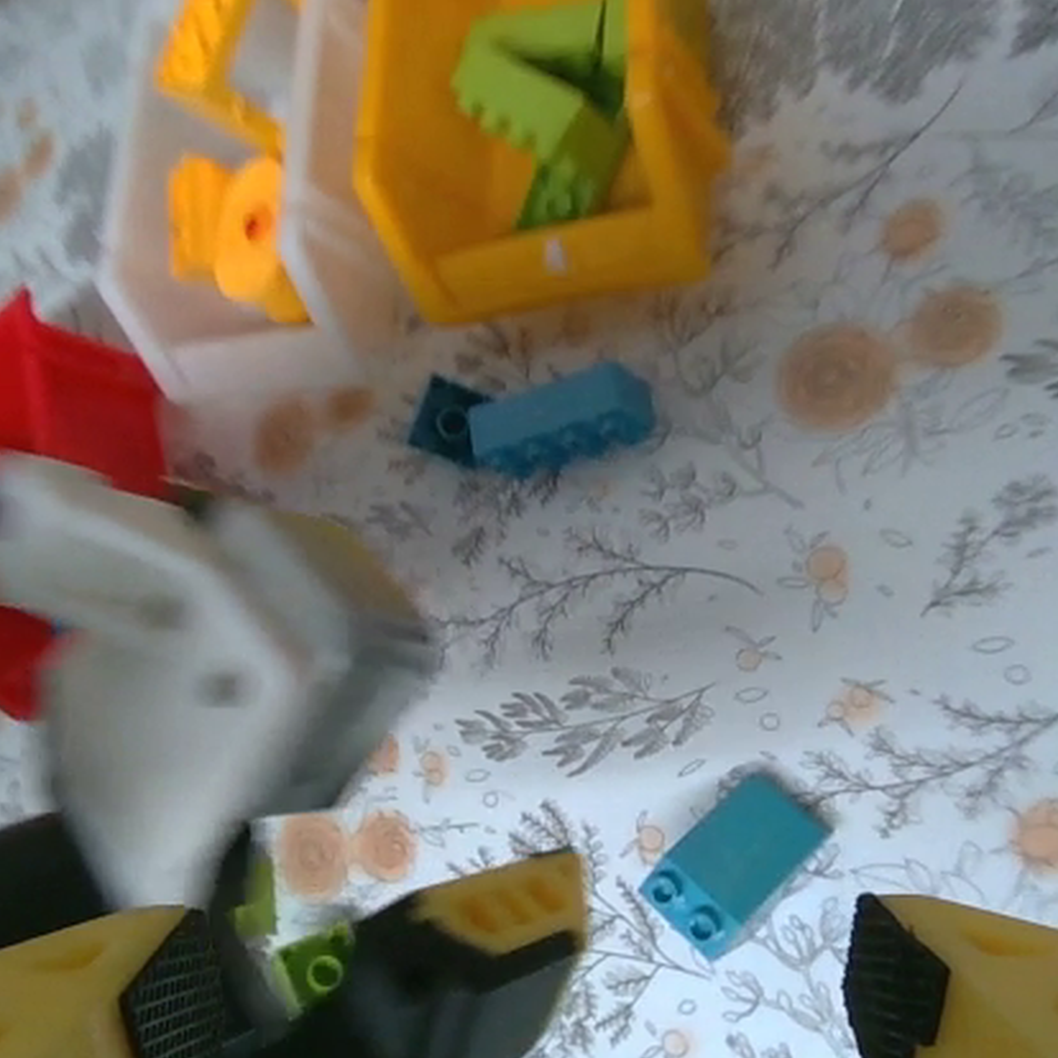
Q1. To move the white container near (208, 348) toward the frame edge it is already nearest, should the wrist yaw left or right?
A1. Right.

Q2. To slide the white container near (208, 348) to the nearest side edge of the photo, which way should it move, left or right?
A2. Left.

